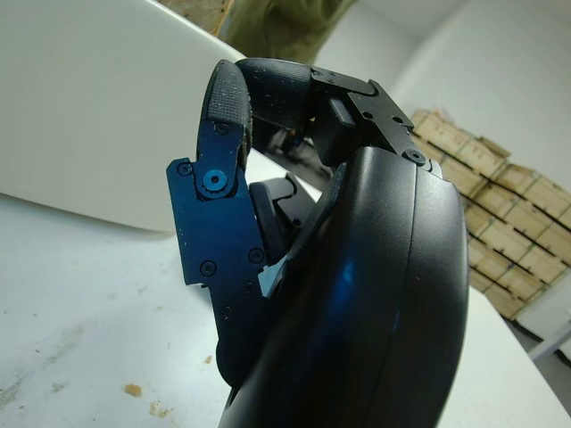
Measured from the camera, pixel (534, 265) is 91.4 inches away.
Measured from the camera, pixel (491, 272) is 96.8 inches away.
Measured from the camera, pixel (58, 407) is 4.5 inches away.
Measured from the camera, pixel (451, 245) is 2.4 inches away.
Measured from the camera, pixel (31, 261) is 6.4 inches away.
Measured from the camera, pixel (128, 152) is 7.4 inches away.
